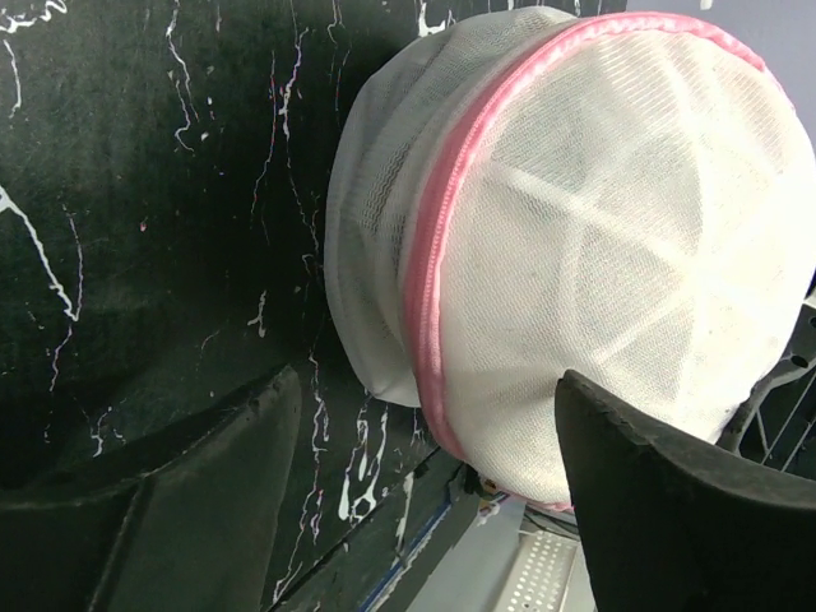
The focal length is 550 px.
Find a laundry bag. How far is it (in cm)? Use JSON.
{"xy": [576, 198], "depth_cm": 14.1}
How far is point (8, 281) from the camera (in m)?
0.109
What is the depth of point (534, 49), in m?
0.142
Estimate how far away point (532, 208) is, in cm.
14.0
